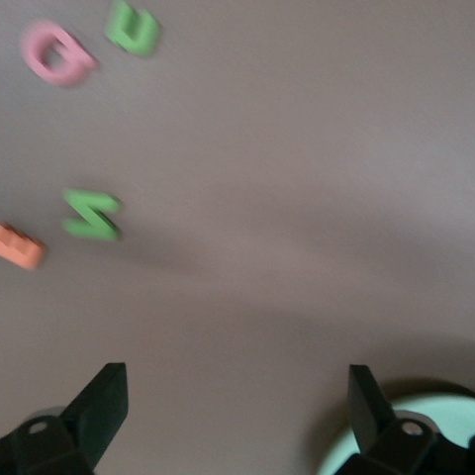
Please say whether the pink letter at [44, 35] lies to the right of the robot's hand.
No
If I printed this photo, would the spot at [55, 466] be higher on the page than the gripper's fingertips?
No
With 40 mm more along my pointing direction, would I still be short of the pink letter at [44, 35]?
Yes
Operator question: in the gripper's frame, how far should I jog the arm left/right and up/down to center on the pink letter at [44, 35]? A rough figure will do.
Left: 12 cm, up: 18 cm
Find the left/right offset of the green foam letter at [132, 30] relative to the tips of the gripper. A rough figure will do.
Left: 7 cm
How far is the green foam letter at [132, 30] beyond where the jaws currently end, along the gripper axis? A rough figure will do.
~9 cm
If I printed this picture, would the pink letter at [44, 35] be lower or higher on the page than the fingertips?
Higher
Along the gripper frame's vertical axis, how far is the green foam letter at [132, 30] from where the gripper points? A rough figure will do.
Up: 19 cm
